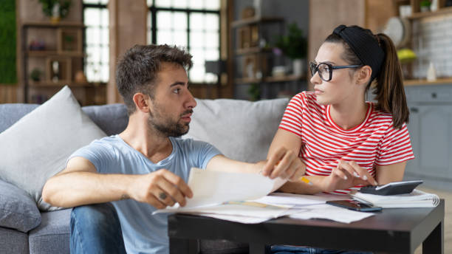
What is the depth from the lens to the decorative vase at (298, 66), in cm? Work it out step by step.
Edge pixels: (298, 58), (298, 76)
Physical span across the view: about 27.6 cm
Span in pixels = 76 - 58 = 18 px
Focal length: about 490 px
Distance = focal length * physical span / span in pixels = 490 * 27.6 / 18 = 751.3 cm
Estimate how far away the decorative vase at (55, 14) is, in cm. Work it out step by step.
Edge pixels: (55, 3), (56, 22)
Physical span across the view: about 32.1 cm
Span in pixels = sqrt((56 - 55)^2 + (22 - 3)^2) = 19 px
Distance = focal length * physical span / span in pixels = 490 * 32.1 / 19 = 827.8 cm
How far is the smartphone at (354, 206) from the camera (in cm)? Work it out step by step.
Edge pixels: (327, 201), (381, 209)
Physical span across the view: about 12.5 cm
Span in pixels = sqrt((381 - 327)^2 + (209 - 201)^2) = 55 px
Distance = focal length * physical span / span in pixels = 490 * 12.5 / 55 = 111.4 cm
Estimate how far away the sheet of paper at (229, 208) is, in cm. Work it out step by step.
Edge pixels: (169, 208), (285, 214)
Physical span across the view: about 25.0 cm
Span in pixels = sqrt((285 - 169)^2 + (214 - 208)^2) = 116 px
Distance = focal length * physical span / span in pixels = 490 * 25.0 / 116 = 105.6 cm
